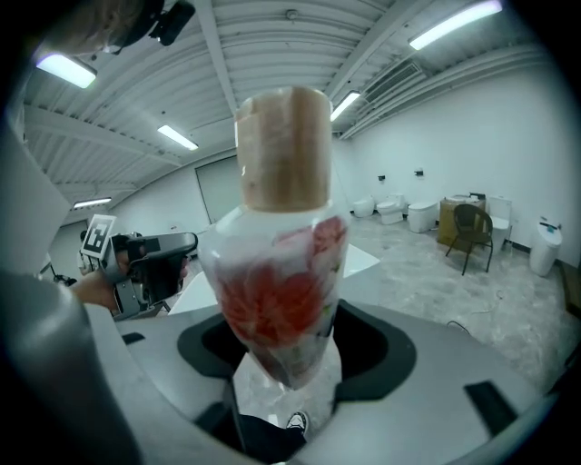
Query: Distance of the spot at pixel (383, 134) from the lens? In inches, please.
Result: The spot at pixel (383, 134) sits about 110.4 in away.
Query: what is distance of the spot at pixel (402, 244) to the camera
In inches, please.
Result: The depth is 77.3 in.
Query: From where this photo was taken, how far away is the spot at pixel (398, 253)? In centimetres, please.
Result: Estimated at 178.1 cm.
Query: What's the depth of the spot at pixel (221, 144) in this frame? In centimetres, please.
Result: I'd say 338.4 cm.
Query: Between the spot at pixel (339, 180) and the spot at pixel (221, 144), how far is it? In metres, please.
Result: The distance is about 3.933 m.
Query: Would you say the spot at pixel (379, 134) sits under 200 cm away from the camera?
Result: No.
